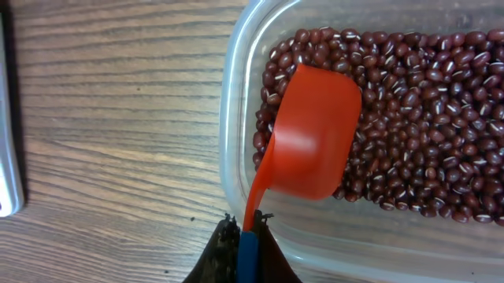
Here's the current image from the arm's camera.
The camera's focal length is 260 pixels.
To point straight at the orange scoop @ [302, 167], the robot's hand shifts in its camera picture up.
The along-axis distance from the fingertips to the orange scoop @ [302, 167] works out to 0.03 m.
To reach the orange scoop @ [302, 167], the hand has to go right.
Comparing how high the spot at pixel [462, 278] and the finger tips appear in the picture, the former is lower.
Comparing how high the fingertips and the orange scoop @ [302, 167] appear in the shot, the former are lower.
